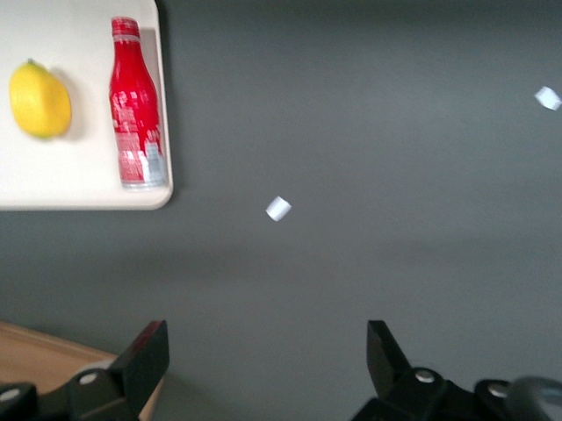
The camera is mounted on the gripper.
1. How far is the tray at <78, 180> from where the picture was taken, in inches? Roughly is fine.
~17 inches.
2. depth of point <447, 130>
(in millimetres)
~436 millimetres.
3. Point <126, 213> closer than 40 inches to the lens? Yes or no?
Yes.
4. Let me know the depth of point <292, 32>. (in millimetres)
~401 millimetres.
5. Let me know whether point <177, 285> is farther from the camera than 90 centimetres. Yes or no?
No.
